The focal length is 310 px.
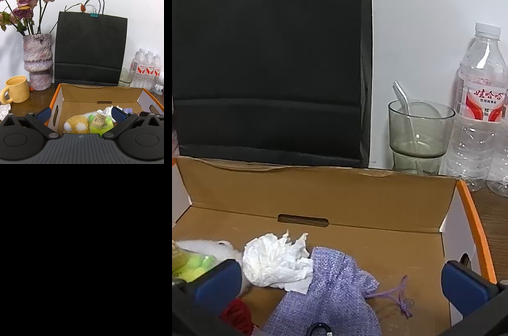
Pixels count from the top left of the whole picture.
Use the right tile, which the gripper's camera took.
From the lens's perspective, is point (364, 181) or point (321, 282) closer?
point (321, 282)

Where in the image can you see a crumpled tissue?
(274,259)

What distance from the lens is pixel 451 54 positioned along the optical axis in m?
0.385

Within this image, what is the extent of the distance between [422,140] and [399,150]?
1.32 inches

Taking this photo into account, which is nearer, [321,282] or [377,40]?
[321,282]

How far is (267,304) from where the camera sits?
24.2 centimetres

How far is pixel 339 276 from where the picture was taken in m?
0.234

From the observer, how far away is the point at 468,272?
0.363 ft

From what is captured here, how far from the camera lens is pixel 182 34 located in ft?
1.086

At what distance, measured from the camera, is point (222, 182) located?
1.135ft

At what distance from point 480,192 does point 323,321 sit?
300 millimetres

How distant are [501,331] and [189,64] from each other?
1.333 feet

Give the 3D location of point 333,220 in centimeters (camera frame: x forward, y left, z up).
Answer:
(34.2, 0.7, -5.8)

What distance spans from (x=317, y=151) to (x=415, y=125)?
0.120 metres

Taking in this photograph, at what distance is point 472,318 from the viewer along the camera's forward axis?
0.216 ft

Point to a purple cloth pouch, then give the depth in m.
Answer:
[332, 297], 0.222 m

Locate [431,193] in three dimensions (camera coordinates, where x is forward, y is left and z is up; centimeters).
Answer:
(30.6, -9.3, -2.5)

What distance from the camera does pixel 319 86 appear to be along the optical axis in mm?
324

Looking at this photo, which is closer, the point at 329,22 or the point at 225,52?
the point at 329,22

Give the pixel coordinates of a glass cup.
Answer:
(420, 134)
